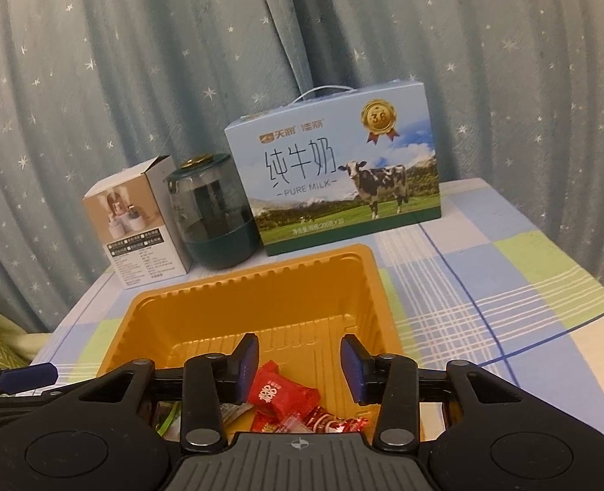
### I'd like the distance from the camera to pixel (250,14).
Approximately 18.0 inches.

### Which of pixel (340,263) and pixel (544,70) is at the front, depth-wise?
Pixel (340,263).

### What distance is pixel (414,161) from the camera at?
Approximately 16.8 inches.

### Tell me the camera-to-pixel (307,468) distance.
Approximately 1.9 inches.

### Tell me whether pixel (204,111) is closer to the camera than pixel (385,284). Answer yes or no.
No.

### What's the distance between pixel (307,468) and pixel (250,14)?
Approximately 23.7 inches.

